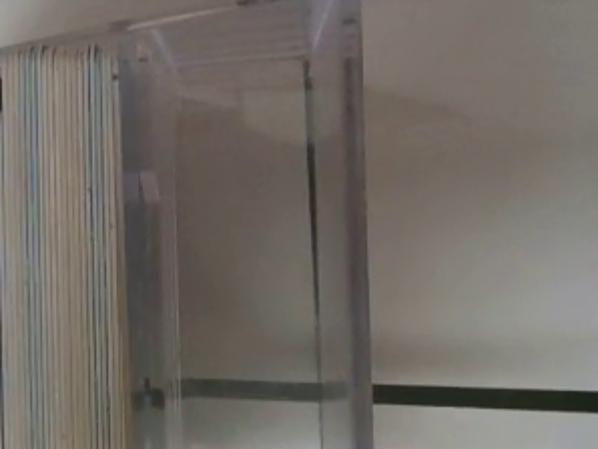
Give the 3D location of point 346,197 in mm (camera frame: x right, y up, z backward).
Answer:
(9, 6, -162)

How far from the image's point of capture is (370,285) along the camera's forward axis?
6.43 inches

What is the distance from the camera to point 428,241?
16.0cm

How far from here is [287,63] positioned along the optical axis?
0.160 metres

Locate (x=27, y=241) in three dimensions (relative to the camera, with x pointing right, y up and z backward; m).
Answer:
(-0.038, -0.002, -0.107)

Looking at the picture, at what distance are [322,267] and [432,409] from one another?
3.5cm

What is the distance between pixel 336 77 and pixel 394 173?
0.023 metres

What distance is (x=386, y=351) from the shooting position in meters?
0.163

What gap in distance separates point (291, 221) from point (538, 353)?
0.053m

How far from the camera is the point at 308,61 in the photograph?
0.161m

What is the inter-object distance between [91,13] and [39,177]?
90 mm

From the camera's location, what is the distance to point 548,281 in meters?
0.154

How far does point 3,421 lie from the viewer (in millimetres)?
109

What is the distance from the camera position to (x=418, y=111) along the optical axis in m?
0.160

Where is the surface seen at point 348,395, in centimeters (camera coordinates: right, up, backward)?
(1.0, -3.5, -16.4)

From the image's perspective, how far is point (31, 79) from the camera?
106 mm
